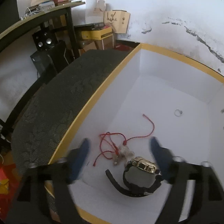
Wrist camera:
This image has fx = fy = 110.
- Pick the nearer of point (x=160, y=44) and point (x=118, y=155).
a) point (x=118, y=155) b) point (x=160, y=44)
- a
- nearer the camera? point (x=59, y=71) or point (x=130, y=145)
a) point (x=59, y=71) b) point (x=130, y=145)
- b
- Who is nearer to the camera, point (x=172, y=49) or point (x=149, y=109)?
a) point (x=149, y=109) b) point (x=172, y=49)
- a
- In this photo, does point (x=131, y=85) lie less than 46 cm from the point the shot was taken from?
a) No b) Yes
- b
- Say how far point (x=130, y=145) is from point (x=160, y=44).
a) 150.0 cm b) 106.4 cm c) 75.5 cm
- a
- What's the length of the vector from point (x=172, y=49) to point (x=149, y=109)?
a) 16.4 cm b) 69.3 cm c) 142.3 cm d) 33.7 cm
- c
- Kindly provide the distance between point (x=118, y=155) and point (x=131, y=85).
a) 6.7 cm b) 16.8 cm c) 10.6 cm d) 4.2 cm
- b
